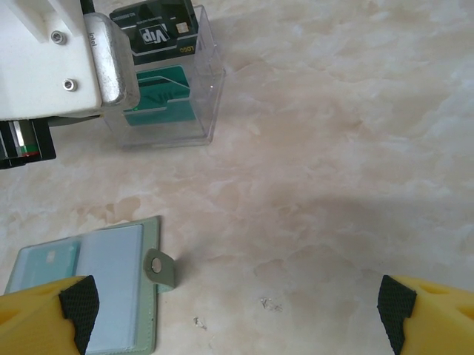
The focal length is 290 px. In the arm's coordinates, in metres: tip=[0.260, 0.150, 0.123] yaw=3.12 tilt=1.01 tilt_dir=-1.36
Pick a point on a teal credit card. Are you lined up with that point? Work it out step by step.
Teal credit card: pixel (44, 260)
Going straight down, the gripper lands at: (297, 317)
Gap right in the picture ~ -0.221 m
Gap up in the picture ~ 0.052 m
Picture right, in the arm's axes = (cos(yaw), sin(yaw)) = (cos(3.12), sin(3.12)) = (-1.000, 0.022)
Picture up, in the arm's axes = (-sin(yaw), cos(yaw)) = (-0.022, -1.000)
Move = gap right * picture right + gap up * picture up = -0.221 * (-1.000, 0.022) + 0.052 * (-0.022, -1.000) = (0.220, -0.057) m
Target = tip + move = (0.260, 0.150) + (0.220, -0.057) = (0.480, 0.093) m
Distance to move = sqrt(0.220**2 + (-0.057)**2) = 0.227 m
Lined up (within 0.02 m)? 0.227 >= 0.02, so no
